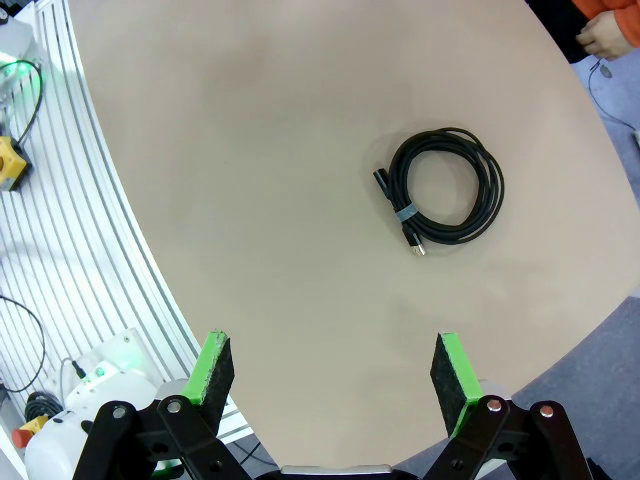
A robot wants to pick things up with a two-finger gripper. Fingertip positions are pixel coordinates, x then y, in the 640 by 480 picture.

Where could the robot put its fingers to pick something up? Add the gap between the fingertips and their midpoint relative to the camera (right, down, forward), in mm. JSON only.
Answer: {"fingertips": [[457, 209], [474, 247]], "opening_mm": 45, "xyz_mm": [156, -22, 372]}

